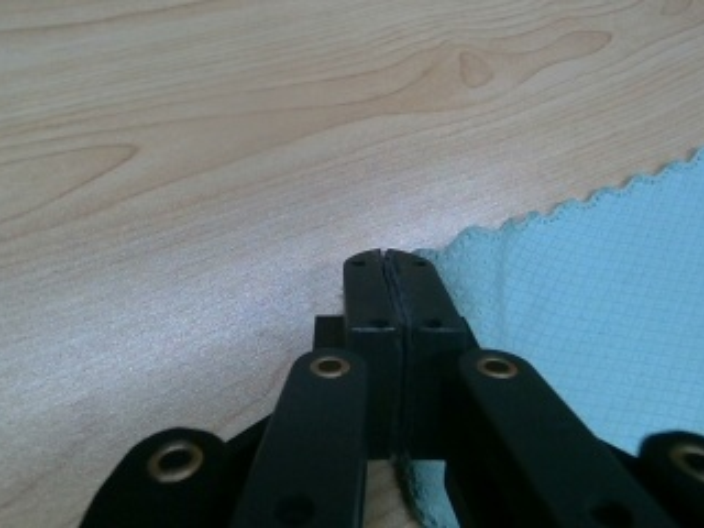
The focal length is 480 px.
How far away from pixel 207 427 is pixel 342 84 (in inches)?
4.05

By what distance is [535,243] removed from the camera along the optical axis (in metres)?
0.130

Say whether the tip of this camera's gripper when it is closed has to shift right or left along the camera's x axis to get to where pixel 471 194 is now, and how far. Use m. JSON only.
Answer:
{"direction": "right", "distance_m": 0.027}

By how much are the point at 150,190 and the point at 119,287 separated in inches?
1.05

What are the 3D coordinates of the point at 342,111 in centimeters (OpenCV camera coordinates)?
(-0.3, -4.5, 13.9)

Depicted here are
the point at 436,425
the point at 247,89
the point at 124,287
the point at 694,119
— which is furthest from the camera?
the point at 694,119

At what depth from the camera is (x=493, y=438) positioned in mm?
61

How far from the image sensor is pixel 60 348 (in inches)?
3.97

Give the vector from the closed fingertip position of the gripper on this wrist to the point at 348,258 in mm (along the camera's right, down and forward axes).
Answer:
(-7, -9, 4)

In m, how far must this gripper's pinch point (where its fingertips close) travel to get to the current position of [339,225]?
0.022

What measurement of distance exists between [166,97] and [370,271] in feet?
0.275

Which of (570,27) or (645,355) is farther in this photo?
(570,27)

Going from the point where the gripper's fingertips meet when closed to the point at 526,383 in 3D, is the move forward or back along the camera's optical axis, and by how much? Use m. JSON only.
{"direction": "back", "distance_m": 0.044}

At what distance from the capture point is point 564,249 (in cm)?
13.1

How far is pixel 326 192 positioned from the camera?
0.127 meters

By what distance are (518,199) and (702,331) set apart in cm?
5.8

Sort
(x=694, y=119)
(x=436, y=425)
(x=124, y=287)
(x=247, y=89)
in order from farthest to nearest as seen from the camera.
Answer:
(x=694, y=119)
(x=247, y=89)
(x=124, y=287)
(x=436, y=425)

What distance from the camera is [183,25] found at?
0.144 meters

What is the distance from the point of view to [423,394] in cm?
8.0

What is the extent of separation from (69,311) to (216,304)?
3.2cm

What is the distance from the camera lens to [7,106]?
123 millimetres

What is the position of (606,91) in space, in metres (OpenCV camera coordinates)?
(0.084, -0.057, 0.159)

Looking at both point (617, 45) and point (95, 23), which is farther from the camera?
point (617, 45)

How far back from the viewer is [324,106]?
0.139m

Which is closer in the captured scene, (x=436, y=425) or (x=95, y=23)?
(x=436, y=425)

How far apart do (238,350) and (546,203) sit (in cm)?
9.3

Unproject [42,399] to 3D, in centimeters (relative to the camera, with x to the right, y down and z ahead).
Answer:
(-6.4, 2.8, 9.6)
